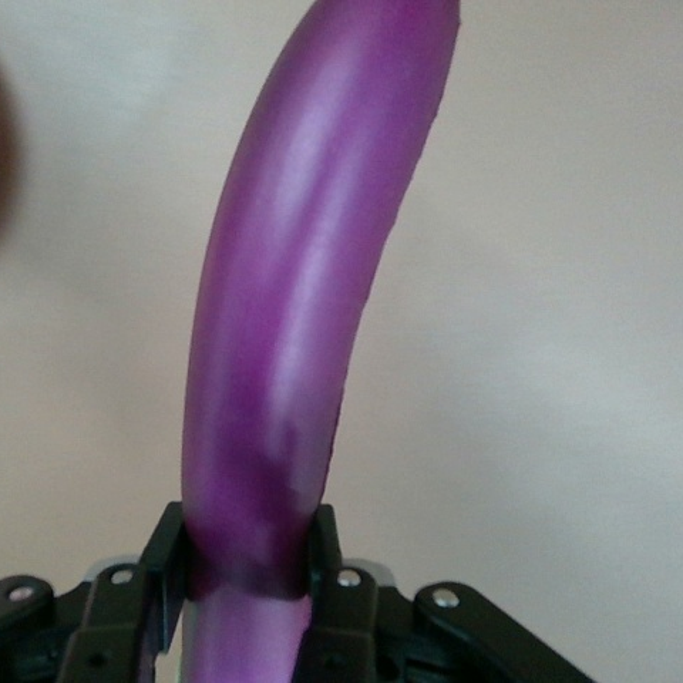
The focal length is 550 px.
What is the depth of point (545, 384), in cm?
35.3
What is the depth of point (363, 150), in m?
0.100
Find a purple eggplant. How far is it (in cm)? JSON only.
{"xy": [346, 106], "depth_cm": 9.9}
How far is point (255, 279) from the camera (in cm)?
10.8
